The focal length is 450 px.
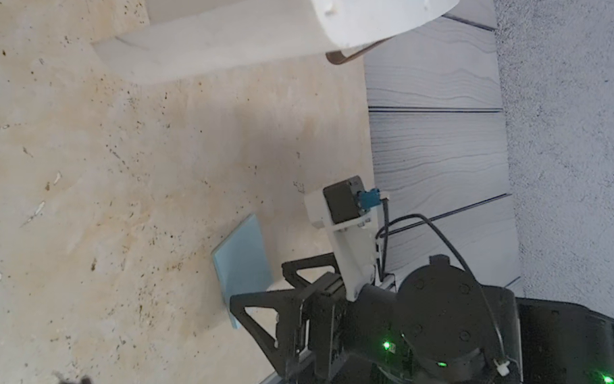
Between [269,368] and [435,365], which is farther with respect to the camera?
[269,368]

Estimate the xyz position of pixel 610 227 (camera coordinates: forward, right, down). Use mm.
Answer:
(755, 435, 41)

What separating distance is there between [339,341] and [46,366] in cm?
21.3

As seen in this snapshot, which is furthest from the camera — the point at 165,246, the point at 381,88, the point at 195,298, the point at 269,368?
the point at 381,88

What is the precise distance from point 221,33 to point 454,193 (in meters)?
0.769

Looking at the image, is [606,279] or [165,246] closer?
[165,246]

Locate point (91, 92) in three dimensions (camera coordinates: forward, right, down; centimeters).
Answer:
(29.4, -15.1, -6.4)

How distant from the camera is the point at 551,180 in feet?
2.556

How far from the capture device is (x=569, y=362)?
0.327 meters

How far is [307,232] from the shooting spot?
59.0 centimetres

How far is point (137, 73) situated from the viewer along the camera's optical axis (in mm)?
141

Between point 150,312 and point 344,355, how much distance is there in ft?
0.513

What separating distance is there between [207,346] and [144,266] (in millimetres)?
105

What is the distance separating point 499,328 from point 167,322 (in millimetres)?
232

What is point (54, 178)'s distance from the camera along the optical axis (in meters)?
0.269

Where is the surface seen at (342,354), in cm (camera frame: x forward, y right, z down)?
(38.7, 2.4, 11.9)

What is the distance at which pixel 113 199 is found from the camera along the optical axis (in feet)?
1.022

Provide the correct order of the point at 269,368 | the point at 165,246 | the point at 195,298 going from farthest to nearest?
1. the point at 269,368
2. the point at 195,298
3. the point at 165,246

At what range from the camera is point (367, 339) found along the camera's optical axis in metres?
0.370

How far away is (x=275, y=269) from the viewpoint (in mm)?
516

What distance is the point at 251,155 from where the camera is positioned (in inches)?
18.87

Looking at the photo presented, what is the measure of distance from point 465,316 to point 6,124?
291mm
